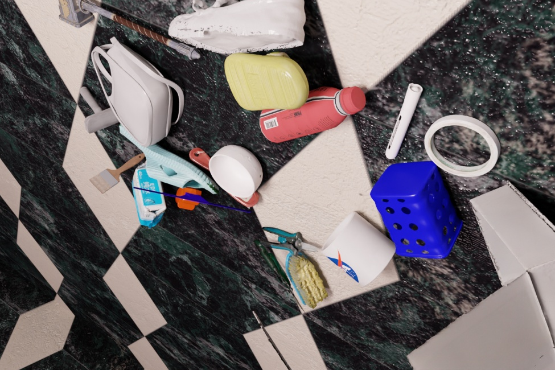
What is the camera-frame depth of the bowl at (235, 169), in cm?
98.4
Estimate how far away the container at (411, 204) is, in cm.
75.5
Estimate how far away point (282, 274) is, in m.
1.136
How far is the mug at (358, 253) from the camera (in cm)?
90.4
